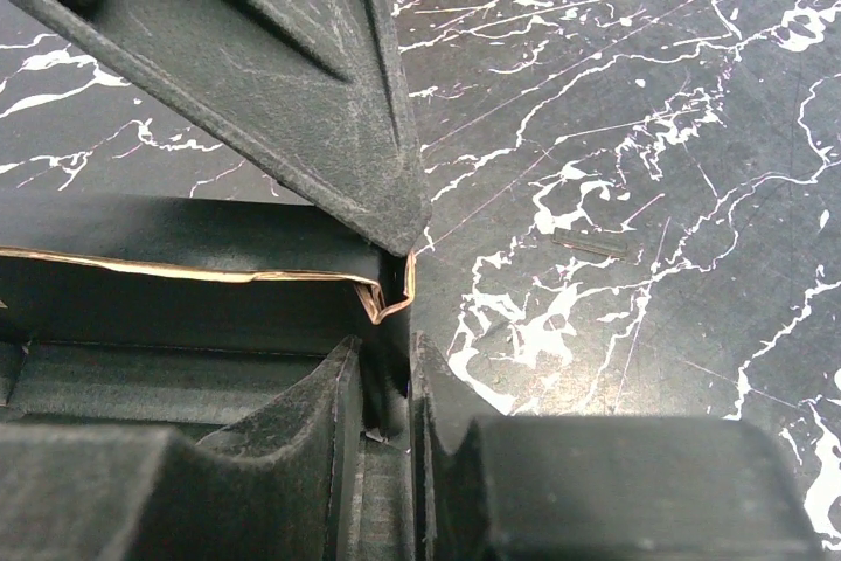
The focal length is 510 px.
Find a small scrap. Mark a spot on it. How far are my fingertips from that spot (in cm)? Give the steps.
Where the fingertips would meet: pixel (384, 345), depth ~ 14.9 cm
Small scrap: pixel (600, 244), depth ~ 20.4 cm
Ahead = object depth - fingertip depth = 20.4 - 14.9 = 5.5 cm
Right of the fingertips ~ 8.5 cm
Down from the fingertips ~ -3.4 cm
Total distance = sqrt(ahead**2 + right**2 + down**2) = sqrt(5.5**2 + 8.5**2 + (-3.4)**2) = 10.7 cm
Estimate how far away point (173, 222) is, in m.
0.115
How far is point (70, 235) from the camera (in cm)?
11.1
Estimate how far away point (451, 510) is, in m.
0.053
